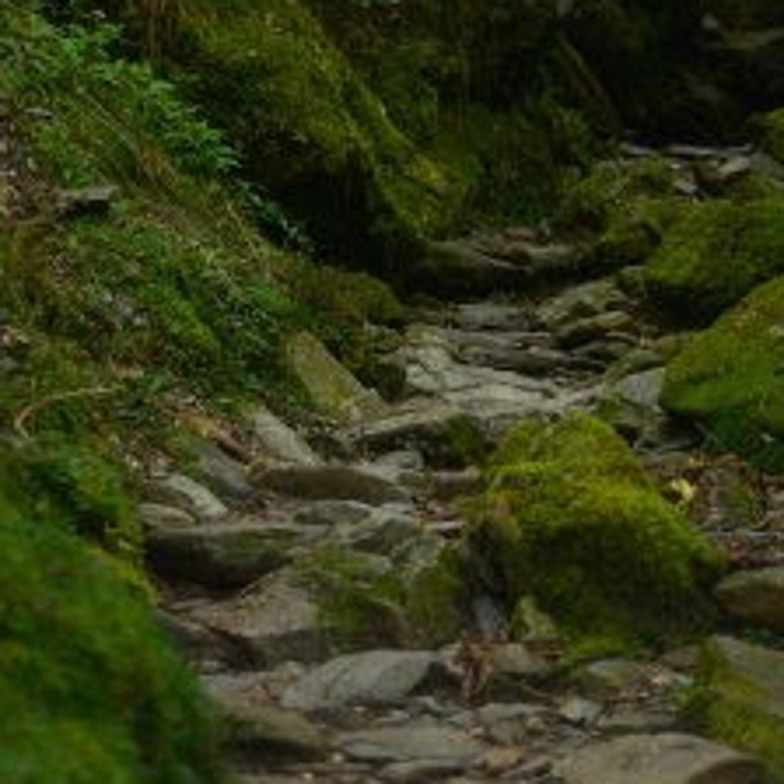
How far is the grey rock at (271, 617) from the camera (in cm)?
593.8
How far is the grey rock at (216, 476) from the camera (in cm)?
728.5
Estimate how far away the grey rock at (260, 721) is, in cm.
523.0
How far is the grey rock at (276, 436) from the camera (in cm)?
803.1
